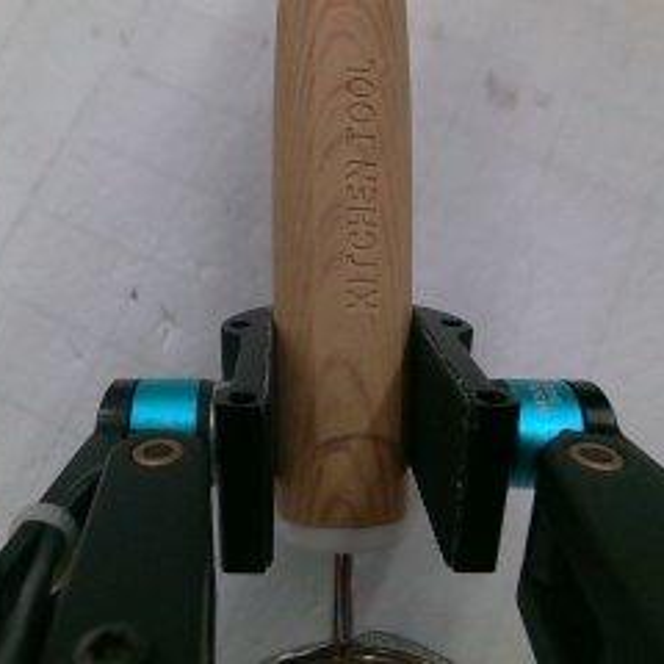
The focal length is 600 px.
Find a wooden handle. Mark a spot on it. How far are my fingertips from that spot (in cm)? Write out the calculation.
Where the fingertips would meet: pixel (333, 371), depth ≈ 11.4 cm
Wooden handle: pixel (341, 65), depth ≈ 8.6 cm
Forward = object depth - fingertip depth = 8.6 - 11.4 = -2.8 cm
Right of the fingertips ≈ -0.1 cm
Down from the fingertips ≈ -4.6 cm
Straight-line distance = √(forward² + right² + down²) = √((-2.8)² + (-0.1)² + (-4.6)²) = 5.4 cm
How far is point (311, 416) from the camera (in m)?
0.08
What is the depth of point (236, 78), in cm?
14.1
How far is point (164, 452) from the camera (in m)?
0.07
